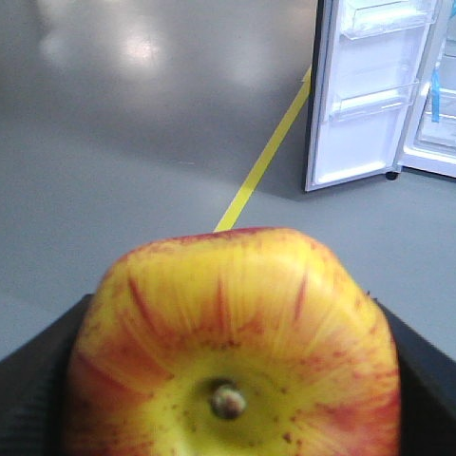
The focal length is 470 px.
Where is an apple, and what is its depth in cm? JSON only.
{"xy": [235, 346], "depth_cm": 8.5}
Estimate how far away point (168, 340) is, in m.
0.085
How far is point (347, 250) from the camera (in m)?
1.612
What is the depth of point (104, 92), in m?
2.406
